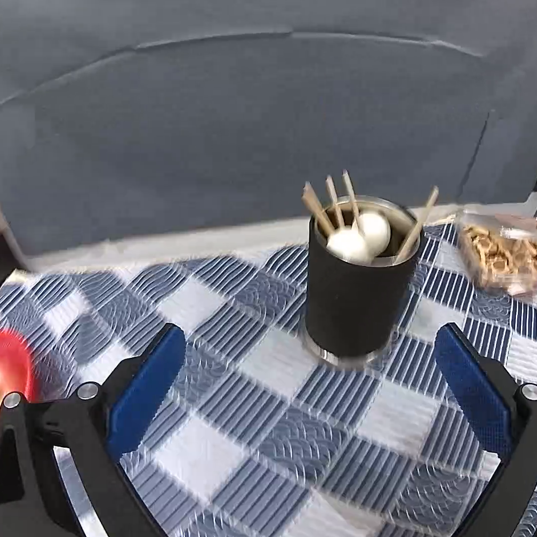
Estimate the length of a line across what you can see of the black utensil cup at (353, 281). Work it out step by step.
Physical span ≈ 9.4 cm
Edges: (307, 278), (408, 285)
Span in pixels = sqrt((408 - 307)^2 + (285 - 278)^2) = 101 px
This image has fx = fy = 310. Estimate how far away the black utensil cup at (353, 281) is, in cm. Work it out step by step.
Distance from the camera = focal length * physical span / span in pixels = 310 * 9.4 / 101 = 28.9 cm
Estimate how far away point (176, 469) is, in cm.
22.6
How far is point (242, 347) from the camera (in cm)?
35.0
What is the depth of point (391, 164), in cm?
50.2
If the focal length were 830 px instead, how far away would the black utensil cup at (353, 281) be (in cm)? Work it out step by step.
Distance from the camera = focal length * physical span / span in pixels = 830 * 9.4 / 101 = 77.2 cm
